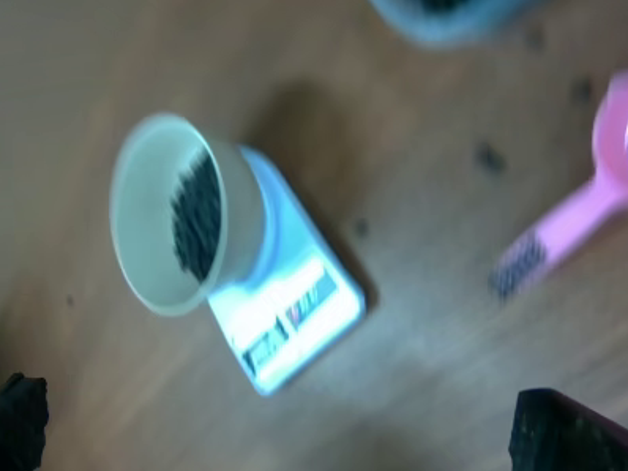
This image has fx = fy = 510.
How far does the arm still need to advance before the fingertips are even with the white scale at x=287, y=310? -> 31.0 centimetres.
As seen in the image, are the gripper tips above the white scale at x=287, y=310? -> No.
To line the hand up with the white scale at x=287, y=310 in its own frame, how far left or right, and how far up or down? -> Right 0.5 centimetres; down 18.7 centimetres.
